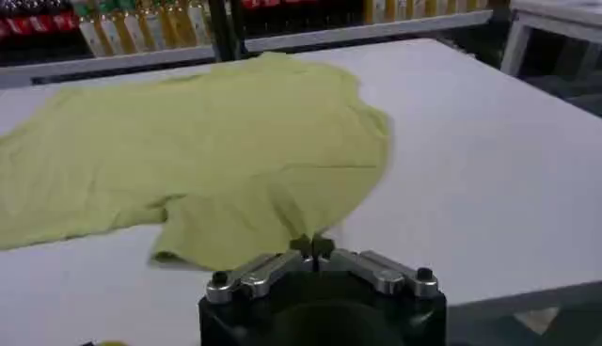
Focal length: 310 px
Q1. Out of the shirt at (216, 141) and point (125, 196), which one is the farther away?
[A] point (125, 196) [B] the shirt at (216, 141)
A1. [B]

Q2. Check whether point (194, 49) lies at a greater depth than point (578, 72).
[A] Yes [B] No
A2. [B]

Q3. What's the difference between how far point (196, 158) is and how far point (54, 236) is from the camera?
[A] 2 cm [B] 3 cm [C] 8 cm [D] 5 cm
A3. [C]

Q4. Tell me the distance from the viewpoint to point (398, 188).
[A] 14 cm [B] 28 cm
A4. [B]

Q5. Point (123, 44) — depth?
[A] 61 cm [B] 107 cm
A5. [B]

